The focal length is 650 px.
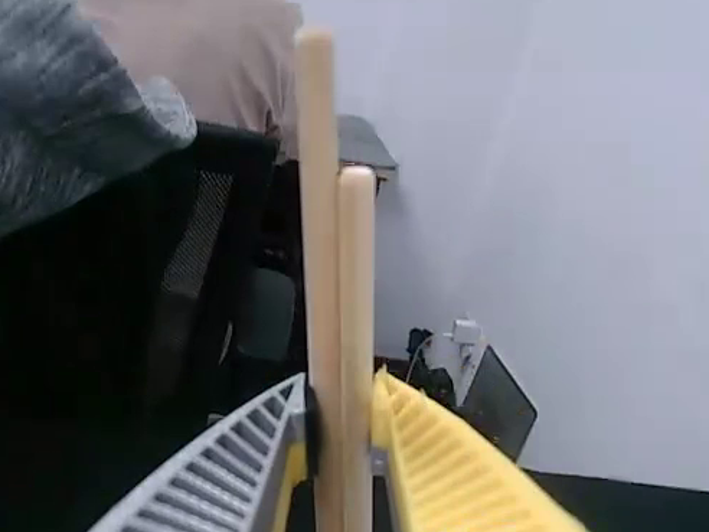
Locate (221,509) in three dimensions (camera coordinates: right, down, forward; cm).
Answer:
(-1.9, 3.4, 9.2)

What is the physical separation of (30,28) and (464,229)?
1265 mm

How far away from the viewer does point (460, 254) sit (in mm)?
1539

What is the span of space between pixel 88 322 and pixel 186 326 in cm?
8.7

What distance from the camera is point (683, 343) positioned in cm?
87.8

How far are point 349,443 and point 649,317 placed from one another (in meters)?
0.915

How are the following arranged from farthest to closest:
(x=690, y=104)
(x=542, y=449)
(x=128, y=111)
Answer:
(x=542, y=449) → (x=690, y=104) → (x=128, y=111)

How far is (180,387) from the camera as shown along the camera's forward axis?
0.656 m

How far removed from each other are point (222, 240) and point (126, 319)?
113 millimetres

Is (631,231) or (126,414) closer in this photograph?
(126,414)

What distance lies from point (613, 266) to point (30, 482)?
2.862ft

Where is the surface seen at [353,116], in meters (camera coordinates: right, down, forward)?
(-0.002, -0.336, 1.472)

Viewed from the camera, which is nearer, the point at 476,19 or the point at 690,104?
the point at 690,104

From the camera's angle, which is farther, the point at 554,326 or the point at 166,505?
the point at 554,326

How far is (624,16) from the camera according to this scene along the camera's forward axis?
1.090 m

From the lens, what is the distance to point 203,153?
493mm

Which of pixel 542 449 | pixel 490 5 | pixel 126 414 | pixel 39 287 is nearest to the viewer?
pixel 39 287

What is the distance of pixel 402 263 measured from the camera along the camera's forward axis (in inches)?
61.41

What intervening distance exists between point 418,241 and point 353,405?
1.419 m

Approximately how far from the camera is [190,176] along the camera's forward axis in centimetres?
50.5

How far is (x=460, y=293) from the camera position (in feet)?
4.895

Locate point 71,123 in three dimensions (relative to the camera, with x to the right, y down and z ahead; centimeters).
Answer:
(-15.2, -7.6, 35.5)

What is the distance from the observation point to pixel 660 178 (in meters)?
0.960
